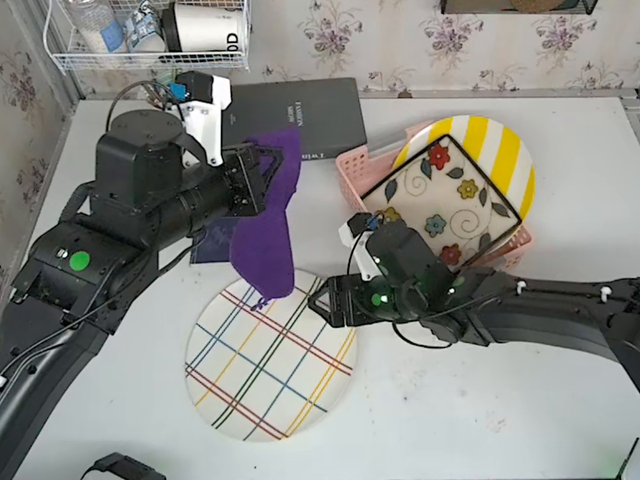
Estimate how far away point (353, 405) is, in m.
0.842
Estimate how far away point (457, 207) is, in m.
0.990
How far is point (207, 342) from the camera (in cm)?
89.8
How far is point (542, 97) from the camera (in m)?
1.260
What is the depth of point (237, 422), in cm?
82.4
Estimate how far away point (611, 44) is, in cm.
119.6
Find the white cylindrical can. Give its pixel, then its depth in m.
(187, 27), 0.950 m
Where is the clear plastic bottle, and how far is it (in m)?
(89, 15), 0.938 m
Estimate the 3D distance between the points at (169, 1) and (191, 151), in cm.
54.4
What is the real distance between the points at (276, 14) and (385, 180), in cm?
37.7
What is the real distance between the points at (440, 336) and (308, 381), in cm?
25.8
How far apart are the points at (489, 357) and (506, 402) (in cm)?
6.6
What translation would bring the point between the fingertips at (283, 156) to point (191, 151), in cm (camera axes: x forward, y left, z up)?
-17.4, 5.8, 0.6
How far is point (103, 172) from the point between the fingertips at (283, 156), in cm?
23.3
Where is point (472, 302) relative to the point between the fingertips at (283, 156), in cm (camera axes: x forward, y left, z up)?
-4.3, -20.1, -15.1
